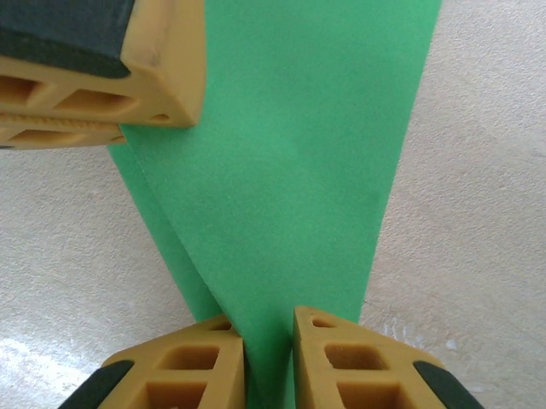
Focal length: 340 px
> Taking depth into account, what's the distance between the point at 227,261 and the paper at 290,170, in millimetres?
About 33 mm apart.
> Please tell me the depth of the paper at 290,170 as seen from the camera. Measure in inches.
That's 4.0 in.
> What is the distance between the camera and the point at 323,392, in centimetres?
I'd estimate 5.5 cm.
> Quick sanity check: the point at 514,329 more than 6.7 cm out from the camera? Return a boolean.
true
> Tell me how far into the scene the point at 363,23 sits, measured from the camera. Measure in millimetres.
Estimated at 109 mm.
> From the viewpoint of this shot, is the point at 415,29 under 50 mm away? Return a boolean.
false
